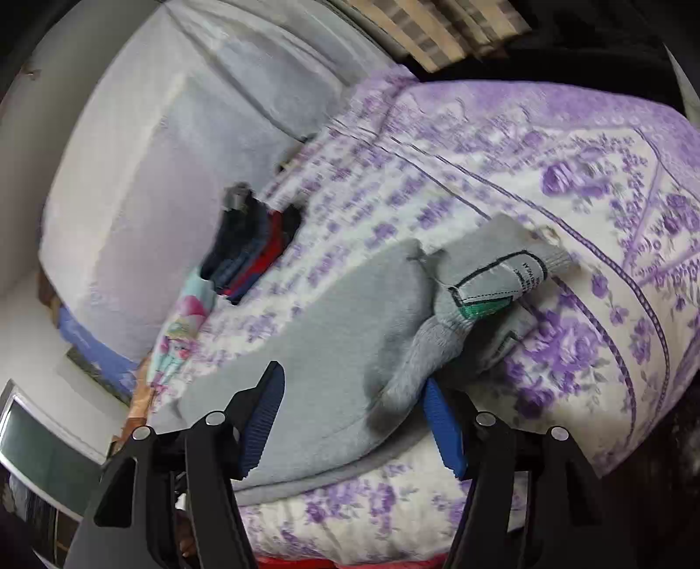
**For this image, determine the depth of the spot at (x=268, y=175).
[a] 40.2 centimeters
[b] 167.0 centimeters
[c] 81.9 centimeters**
[c] 81.9 centimeters

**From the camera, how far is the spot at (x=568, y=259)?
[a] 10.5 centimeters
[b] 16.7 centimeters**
[a] 10.5 centimeters

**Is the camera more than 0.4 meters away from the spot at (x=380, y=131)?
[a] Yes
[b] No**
[a] Yes

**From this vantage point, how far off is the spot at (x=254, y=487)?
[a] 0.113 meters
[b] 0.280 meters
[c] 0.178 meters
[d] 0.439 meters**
[c] 0.178 meters

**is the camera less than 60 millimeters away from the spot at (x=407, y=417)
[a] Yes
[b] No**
[b] No

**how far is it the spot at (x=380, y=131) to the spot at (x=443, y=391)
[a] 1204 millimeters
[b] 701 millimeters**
[b] 701 millimeters

